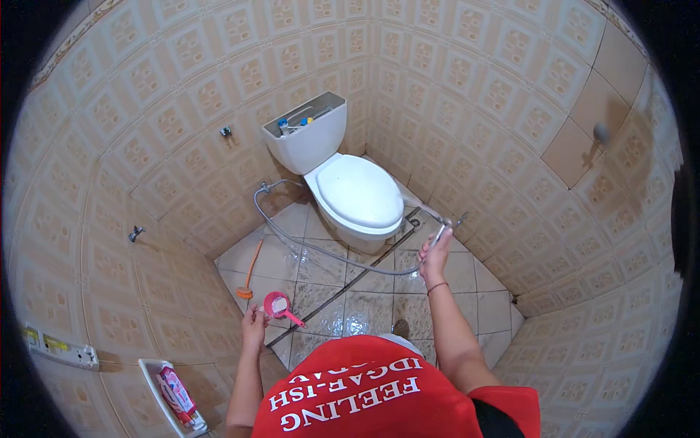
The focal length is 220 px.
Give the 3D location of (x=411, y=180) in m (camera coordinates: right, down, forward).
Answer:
(0.470, -0.288, 1.538)

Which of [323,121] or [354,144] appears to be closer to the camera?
[323,121]

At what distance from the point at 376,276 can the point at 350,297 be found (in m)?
0.217

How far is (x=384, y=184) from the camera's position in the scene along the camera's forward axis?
1099mm

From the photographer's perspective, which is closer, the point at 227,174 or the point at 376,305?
the point at 227,174

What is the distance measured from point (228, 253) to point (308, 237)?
580 mm

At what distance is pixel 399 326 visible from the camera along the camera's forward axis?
1223 mm

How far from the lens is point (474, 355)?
0.302m

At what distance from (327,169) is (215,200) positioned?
65.2cm

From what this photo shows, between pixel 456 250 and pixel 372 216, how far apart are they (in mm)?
857

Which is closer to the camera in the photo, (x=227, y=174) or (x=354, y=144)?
(x=227, y=174)

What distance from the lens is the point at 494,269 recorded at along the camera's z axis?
1283mm

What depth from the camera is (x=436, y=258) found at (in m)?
0.503

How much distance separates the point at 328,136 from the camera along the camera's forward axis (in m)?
1.118

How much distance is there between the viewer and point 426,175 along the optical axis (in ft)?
4.513

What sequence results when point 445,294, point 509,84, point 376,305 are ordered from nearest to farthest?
point 445,294 → point 509,84 → point 376,305

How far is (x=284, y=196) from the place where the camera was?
57.84 inches

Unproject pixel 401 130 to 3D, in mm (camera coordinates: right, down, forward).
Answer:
(349, -568, 1306)

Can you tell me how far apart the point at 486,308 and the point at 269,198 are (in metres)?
1.651

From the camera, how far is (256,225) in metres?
1.460

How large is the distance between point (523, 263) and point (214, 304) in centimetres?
175.1

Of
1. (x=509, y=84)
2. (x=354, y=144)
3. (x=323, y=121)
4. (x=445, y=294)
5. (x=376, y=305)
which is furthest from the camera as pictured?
(x=354, y=144)

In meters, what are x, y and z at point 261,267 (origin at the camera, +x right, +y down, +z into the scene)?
(-0.542, 0.299, 1.350)
